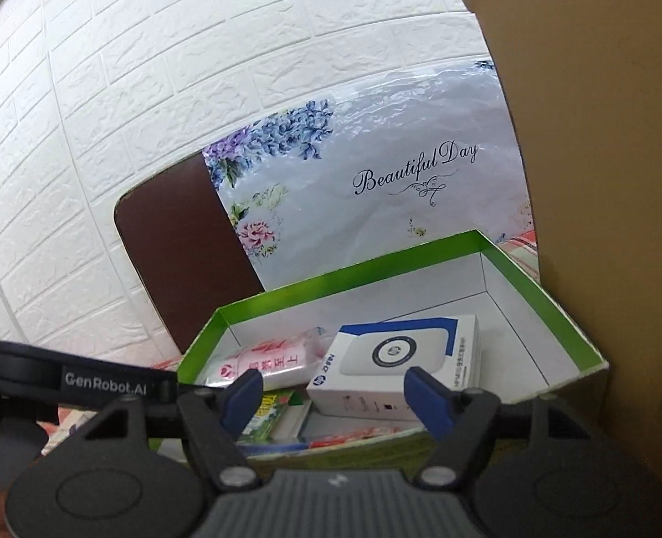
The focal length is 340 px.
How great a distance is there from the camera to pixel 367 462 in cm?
12.9

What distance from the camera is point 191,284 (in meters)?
0.44

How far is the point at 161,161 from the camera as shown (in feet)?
1.33

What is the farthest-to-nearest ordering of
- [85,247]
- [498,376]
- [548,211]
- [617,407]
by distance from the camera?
[85,247]
[498,376]
[548,211]
[617,407]

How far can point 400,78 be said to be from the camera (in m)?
0.38

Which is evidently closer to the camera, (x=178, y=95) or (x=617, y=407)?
(x=617, y=407)

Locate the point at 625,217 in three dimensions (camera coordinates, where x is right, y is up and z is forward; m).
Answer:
(0.109, 0.022, 0.090)

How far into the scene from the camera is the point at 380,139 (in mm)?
388

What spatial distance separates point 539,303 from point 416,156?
10.56 inches

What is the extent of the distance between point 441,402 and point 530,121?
14.9cm

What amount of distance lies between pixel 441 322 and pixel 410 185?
0.724 ft

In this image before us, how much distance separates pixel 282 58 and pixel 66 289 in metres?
0.49

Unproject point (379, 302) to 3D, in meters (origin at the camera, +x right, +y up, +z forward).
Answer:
(0.046, -0.032, 0.324)

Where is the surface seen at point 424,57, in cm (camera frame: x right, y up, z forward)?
(12.2, 28.6, 37.9)

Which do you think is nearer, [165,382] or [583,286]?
[165,382]

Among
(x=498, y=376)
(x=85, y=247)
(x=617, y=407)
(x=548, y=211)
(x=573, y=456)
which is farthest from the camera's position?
(x=85, y=247)

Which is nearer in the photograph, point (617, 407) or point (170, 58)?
point (617, 407)

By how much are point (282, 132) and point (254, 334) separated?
0.24m

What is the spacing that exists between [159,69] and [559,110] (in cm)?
46.8

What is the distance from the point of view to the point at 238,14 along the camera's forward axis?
0.35 metres

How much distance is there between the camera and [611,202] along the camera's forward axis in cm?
9.7

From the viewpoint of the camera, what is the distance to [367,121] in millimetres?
383

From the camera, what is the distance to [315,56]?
37.6 cm
